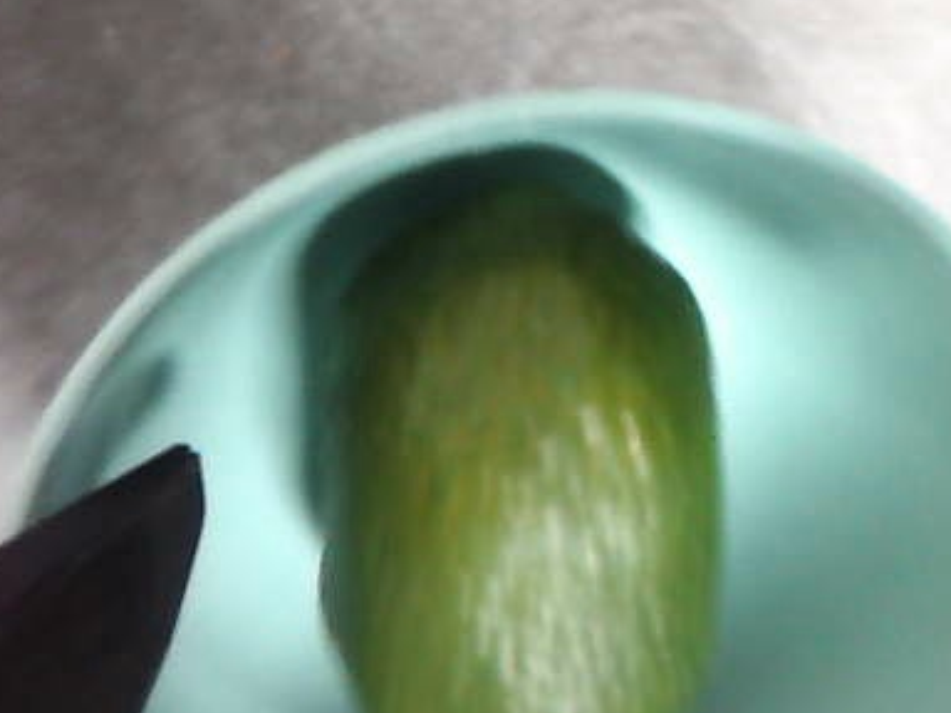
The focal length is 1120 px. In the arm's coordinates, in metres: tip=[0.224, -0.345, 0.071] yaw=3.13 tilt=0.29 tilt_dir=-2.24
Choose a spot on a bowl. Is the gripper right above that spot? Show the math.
Bowl: pixel (872, 422)
Where the gripper would land: (603, 468)
Offset right in the image ≈ 0.046 m
Offset up in the image ≈ -0.008 m, ignoring height (the point only appears above the landing spot because of the viewpoint)
Image right, in the arm's axes = (cos(yaw), sin(yaw)) = (cos(3.13), sin(3.13)) = (-1.000, 0.012)
Image up, in the arm's axes = (-sin(yaw), cos(yaw)) = (-0.012, -1.000)
Move = offset right × image right + offset up × image up = 0.046 × (-1.000, 0.012) + (-0.008) × (-0.012, -1.000) = (-0.046, 0.009) m
Goal = tip + move = (0.224, -0.345) + (-0.046, 0.009) = (0.178, -0.336) m
Length of the move = √((-0.046)² + 0.009²) = 0.047 m
Lined up (within 0.02 m)? 0.047 ≥ 0.02, so no
